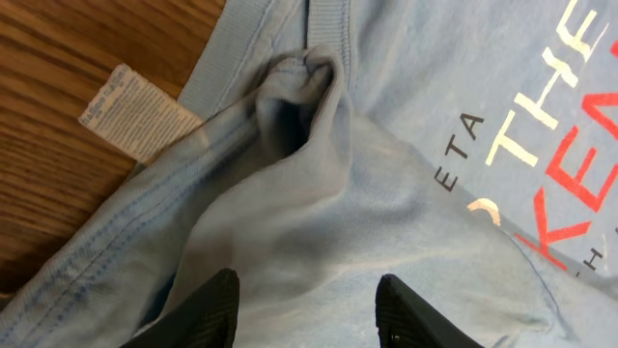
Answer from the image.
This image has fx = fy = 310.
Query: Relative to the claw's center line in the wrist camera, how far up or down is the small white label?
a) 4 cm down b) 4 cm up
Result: b
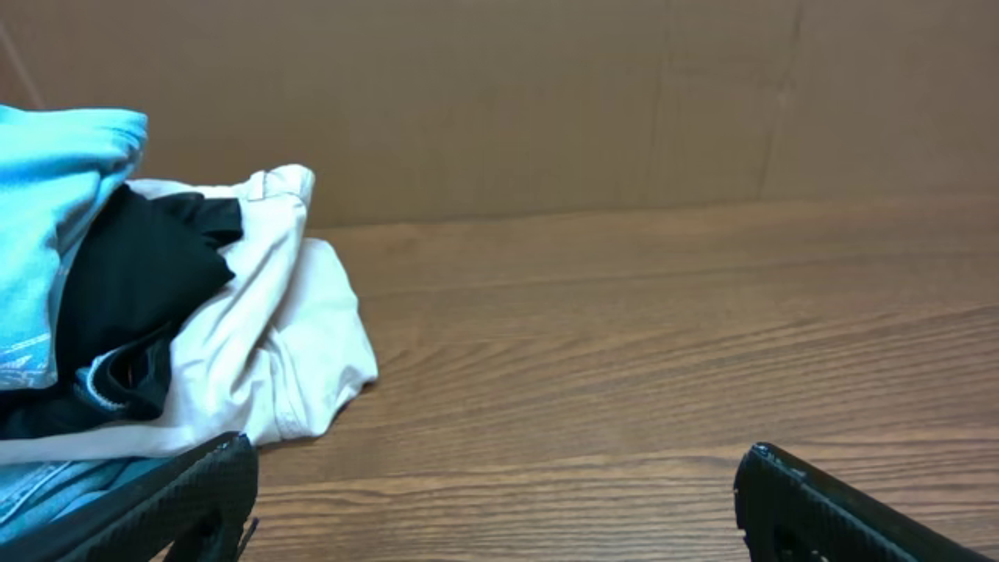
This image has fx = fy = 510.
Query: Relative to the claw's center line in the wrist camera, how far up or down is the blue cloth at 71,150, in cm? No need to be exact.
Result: 1 cm up
